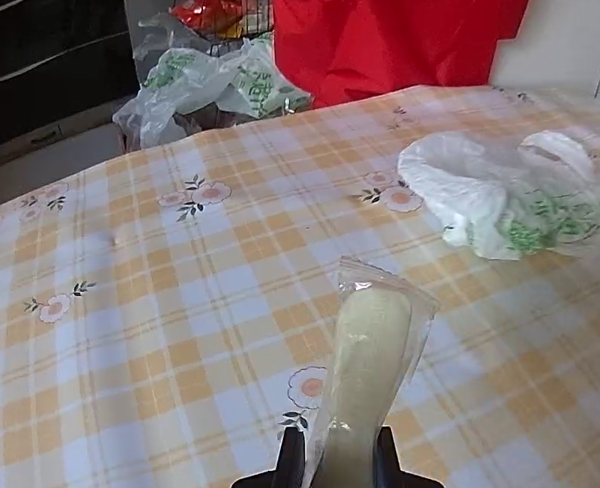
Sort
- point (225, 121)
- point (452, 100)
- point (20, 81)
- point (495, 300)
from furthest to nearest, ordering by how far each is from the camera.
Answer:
point (20, 81)
point (225, 121)
point (452, 100)
point (495, 300)

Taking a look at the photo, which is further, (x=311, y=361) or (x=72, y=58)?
(x=72, y=58)

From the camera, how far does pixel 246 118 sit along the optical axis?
3.609 ft

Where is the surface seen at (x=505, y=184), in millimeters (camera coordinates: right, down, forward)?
(147, -48, 309)

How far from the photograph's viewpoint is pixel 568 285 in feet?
1.064

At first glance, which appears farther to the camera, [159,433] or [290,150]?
[290,150]

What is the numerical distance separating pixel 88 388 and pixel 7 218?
0.282 m

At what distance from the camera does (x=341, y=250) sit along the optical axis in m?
0.361

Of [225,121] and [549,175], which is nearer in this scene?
[549,175]

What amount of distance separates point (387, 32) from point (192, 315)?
1.384 feet

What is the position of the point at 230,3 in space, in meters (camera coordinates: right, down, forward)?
(-0.211, -0.711, 1.213)

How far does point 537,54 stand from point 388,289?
0.682 meters

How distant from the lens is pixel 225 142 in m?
0.511

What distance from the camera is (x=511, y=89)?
0.615m

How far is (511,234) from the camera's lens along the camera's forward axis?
287 millimetres

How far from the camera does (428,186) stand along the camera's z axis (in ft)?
1.033

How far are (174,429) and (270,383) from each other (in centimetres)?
6.6

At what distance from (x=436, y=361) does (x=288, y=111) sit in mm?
817

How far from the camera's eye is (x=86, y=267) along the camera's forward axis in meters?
0.364

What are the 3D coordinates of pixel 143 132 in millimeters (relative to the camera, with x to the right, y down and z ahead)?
(-390, -288, 1088)

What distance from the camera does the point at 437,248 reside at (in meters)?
0.360

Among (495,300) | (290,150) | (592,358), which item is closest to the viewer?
(592,358)

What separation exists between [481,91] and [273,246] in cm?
42.8
